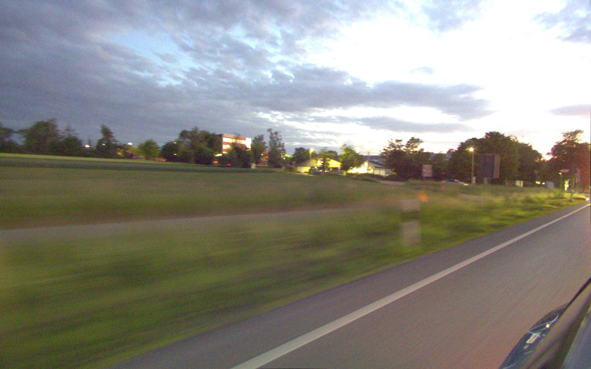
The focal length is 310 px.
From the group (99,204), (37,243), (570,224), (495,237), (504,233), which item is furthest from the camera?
(570,224)

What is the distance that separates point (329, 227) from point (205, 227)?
10.5 feet

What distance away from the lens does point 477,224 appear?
33.5ft

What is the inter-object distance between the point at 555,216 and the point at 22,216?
761 inches

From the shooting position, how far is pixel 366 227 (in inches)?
344

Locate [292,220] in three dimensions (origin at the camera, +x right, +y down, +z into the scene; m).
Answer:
(0.04, 1.03, 8.13)

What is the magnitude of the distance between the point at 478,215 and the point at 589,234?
4.90 meters

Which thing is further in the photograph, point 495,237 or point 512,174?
point 512,174

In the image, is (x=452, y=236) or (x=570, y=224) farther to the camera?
(x=570, y=224)

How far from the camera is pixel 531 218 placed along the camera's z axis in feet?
41.1

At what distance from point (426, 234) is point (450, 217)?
4604 millimetres

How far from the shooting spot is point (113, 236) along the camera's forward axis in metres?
5.48

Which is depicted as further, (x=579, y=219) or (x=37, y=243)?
(x=579, y=219)

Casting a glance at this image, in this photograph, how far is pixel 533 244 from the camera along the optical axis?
7.32 m

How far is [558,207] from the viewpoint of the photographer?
61.7 feet

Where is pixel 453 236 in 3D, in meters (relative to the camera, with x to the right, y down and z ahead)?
(4.58, 1.50, 8.60)

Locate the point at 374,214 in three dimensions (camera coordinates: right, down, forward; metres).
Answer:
(2.59, 1.01, 9.51)

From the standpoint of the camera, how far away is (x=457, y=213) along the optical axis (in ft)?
42.7

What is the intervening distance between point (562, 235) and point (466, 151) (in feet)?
246

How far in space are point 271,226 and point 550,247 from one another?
6497 millimetres

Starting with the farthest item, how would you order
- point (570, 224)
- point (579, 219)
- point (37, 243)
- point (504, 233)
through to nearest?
1. point (579, 219)
2. point (570, 224)
3. point (504, 233)
4. point (37, 243)

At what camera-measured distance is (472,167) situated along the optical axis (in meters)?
70.0

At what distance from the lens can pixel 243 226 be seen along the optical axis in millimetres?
6773
